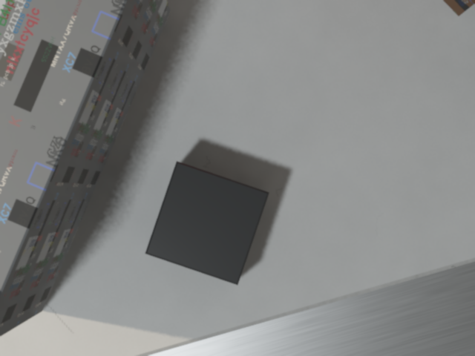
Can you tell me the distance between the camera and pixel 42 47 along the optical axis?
574 mm

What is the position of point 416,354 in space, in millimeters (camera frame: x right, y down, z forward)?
(160, 158, 1406)

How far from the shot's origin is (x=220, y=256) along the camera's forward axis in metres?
0.723

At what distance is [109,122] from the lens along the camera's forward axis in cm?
70.0

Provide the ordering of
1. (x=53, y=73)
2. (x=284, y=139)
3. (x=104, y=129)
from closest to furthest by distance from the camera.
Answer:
(x=53, y=73)
(x=104, y=129)
(x=284, y=139)

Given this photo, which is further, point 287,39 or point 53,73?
point 287,39

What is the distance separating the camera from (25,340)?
2.517 ft

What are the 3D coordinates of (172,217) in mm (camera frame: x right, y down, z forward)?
(-30, 18, 723)

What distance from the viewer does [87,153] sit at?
2.188 feet

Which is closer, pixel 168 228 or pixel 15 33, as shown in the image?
pixel 15 33

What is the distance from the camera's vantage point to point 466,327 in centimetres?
140.7

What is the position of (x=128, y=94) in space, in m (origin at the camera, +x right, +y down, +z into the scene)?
(-0.051, -0.039, 0.736)

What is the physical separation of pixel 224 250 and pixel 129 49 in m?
0.117

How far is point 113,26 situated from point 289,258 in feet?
0.742

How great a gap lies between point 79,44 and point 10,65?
26mm

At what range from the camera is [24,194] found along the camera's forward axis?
1.883ft

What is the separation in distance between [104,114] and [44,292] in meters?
0.112

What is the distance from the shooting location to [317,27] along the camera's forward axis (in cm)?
76.9

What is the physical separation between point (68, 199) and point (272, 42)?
0.154 meters

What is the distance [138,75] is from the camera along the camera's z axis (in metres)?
0.743

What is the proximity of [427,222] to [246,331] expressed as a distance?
0.655 m

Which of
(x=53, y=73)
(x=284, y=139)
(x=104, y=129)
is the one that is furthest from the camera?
(x=284, y=139)
